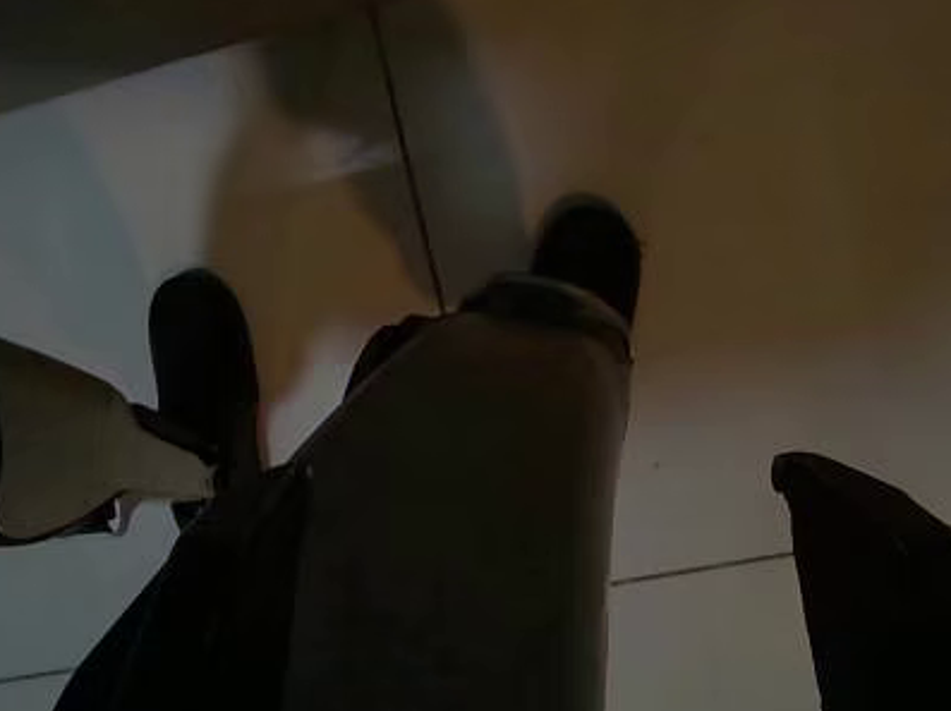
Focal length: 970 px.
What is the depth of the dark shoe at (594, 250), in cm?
59.3
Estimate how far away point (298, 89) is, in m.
0.60
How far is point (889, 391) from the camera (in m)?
0.59
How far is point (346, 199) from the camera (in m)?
0.61
